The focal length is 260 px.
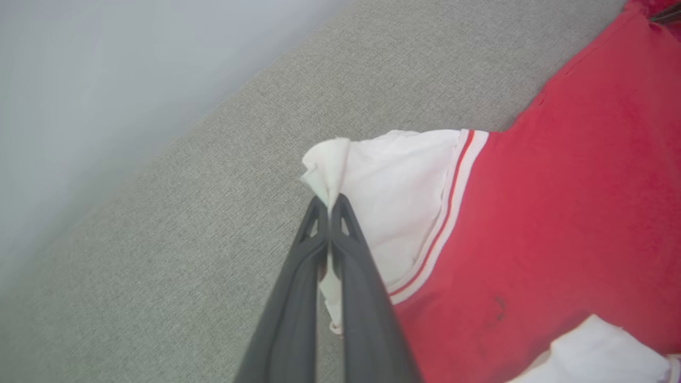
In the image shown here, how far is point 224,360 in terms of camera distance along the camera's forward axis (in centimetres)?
17.3

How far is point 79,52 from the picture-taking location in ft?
0.831

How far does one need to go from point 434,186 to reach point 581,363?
0.136 meters

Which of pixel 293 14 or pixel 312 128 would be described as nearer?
pixel 312 128

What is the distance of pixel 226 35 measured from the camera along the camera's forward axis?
1.132ft

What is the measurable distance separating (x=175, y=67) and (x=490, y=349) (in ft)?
1.431

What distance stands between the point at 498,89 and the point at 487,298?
0.169m

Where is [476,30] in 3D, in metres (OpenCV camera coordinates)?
(0.131, -0.149, 0.246)

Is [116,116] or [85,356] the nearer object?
[85,356]

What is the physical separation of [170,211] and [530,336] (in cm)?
28.6

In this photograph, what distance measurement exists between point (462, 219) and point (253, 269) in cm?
15.6

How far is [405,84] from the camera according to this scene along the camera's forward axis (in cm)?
23.5

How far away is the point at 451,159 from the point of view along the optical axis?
19.5 centimetres

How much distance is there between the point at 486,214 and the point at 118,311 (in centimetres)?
29.3

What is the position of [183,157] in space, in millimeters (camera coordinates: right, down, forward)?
(-154, -26, 251)

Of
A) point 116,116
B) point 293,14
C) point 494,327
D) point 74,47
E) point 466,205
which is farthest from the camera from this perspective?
point 293,14

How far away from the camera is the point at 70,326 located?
20.1cm

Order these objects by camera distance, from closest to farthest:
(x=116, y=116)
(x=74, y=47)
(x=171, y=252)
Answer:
(x=171, y=252)
(x=74, y=47)
(x=116, y=116)

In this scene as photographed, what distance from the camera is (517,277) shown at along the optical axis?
16.7cm

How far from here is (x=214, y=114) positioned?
269 millimetres

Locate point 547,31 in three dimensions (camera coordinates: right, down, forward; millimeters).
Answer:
(194, -144, 235)

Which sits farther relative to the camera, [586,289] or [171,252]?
[171,252]

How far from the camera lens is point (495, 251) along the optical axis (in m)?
0.173
